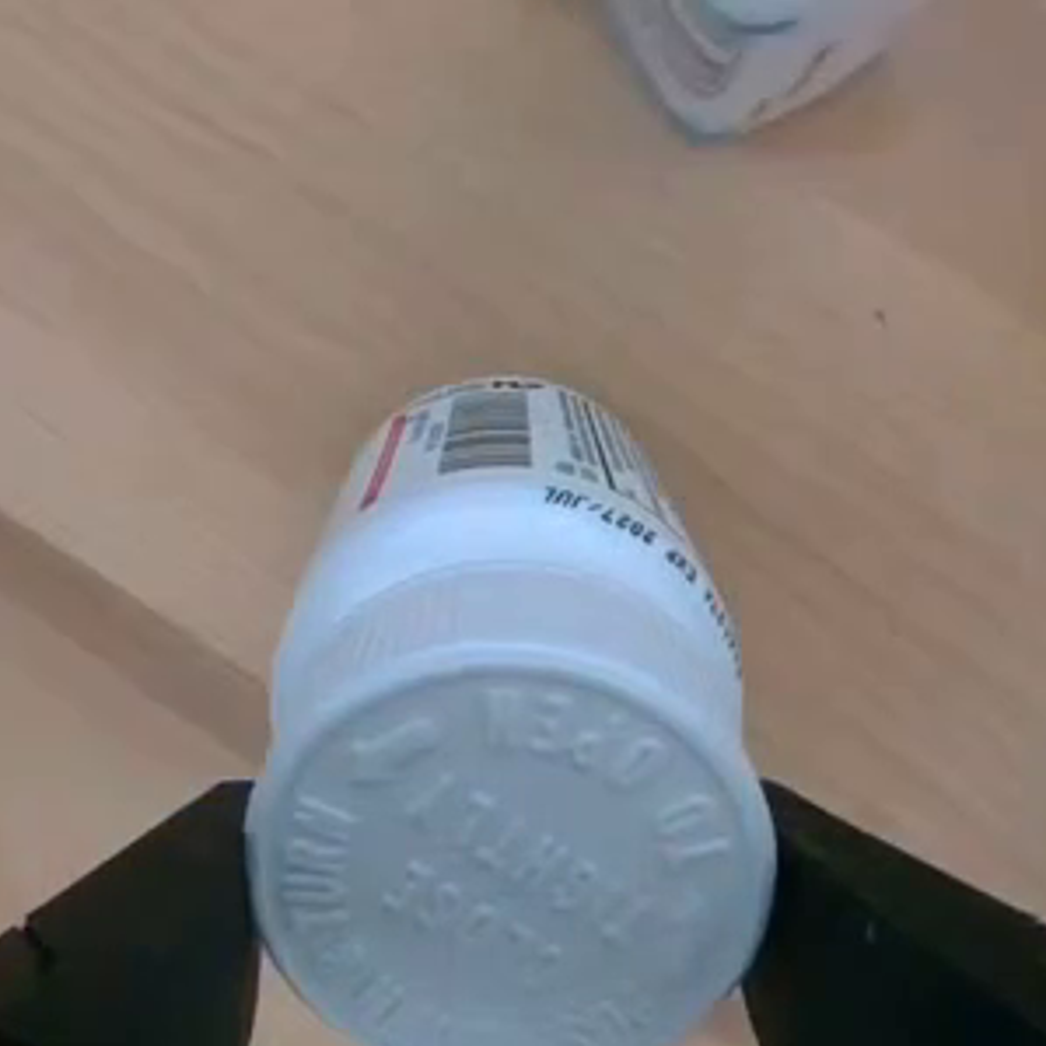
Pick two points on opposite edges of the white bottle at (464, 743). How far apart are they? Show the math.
True size ≈ 4.0 cm
Opposite edges: (258, 784), (738, 690)
Apparent size = √((738 - 258)² + (784 - 690)²) = 489 px
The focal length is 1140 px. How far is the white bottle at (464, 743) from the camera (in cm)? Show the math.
Depth = focal length · true size / apparent size = 1140 · 4.0 / 489 = 9.3 cm
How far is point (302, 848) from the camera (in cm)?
8.8
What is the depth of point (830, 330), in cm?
18.0
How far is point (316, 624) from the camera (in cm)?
10.1
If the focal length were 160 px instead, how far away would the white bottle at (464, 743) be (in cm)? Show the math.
Depth = focal length · true size / apparent size = 160 · 4.0 / 489 = 1.3 cm
